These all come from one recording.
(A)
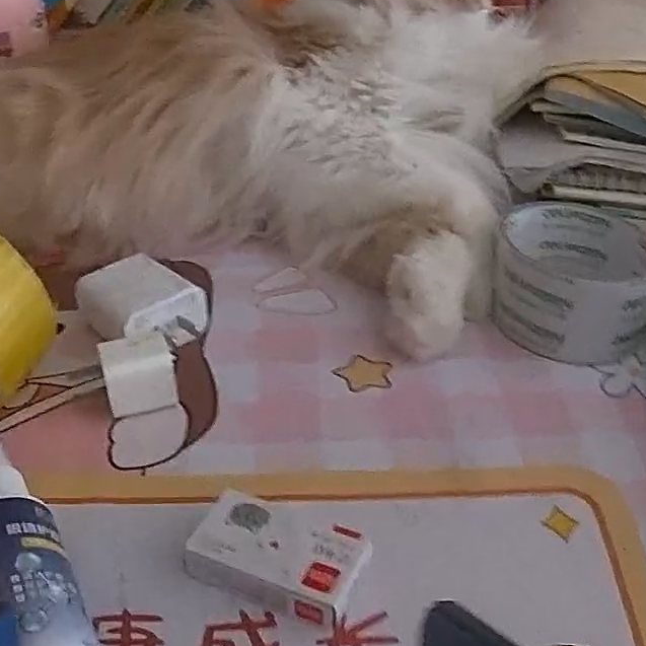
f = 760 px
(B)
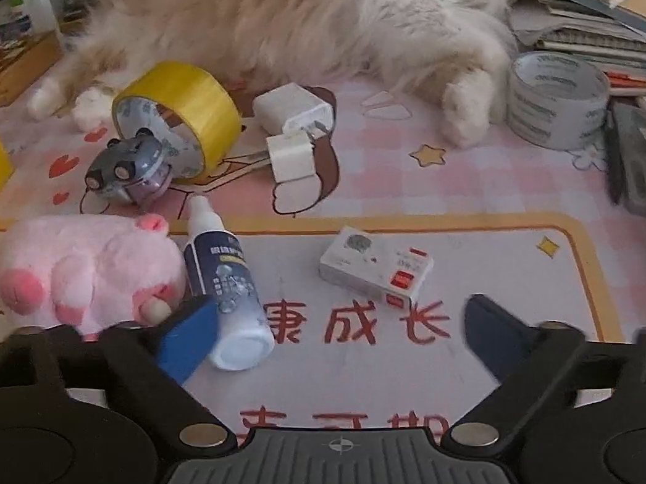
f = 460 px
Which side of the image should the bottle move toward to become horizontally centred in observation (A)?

right

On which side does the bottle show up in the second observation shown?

left

